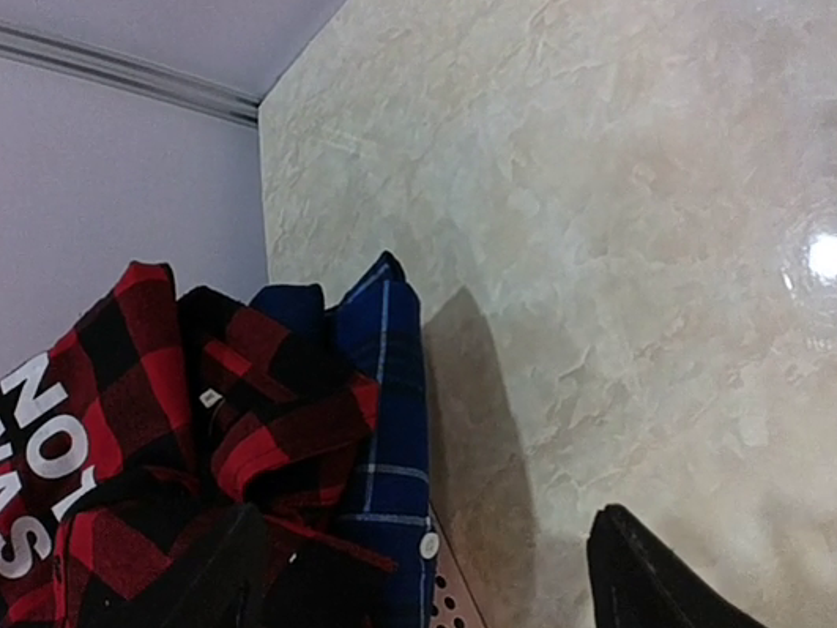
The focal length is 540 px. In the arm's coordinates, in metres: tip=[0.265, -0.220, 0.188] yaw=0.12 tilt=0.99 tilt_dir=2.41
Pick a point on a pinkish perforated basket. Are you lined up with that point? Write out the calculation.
Pinkish perforated basket: at (454, 627)
Spot straight below the gripper: (706, 440)
Error right in the picture ≈ -0.141 m
Error up in the picture ≈ -0.120 m
Picture right, in the arm's axes = (cos(yaw), sin(yaw)) = (cos(0.12), sin(0.12)) = (0.993, 0.120)
Picture up, in the arm's axes = (-sin(yaw), cos(yaw)) = (-0.120, 0.993)
Move = error right × picture right + error up × picture up = -0.141 × (0.993, 0.120) + (-0.120) × (-0.120, 0.993) = (-0.126, -0.136) m
New position = tip + move = (0.265, -0.220) + (-0.126, -0.136) = (0.139, -0.356) m
Distance to move = √((-0.126)² + (-0.136)²) = 0.185 m
Lined up (within 0.02 m)? 0.185 ≥ 0.02, so no
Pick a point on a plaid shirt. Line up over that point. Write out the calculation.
Plaid shirt: at (98, 409)
Spot straight below the gripper: (706, 440)
Error right in the picture ≈ -0.218 m
Error up in the picture ≈ 0.011 m
Picture right, in the arm's axes = (cos(yaw), sin(yaw)) = (cos(0.12), sin(0.12)) = (0.993, 0.120)
Picture up, in the arm's axes = (-sin(yaw), cos(yaw)) = (-0.120, 0.993)
Move = error right × picture right + error up × picture up = -0.218 × (0.993, 0.120) + 0.011 × (-0.120, 0.993) = (-0.218, -0.015) m
New position = tip + move = (0.265, -0.220) + (-0.218, -0.015) = (0.047, -0.235) m
Distance to move = √((-0.218)² + (-0.015)²) = 0.219 m
Lined up already (within 0.02 m)? 0.219 ≥ 0.02, so no
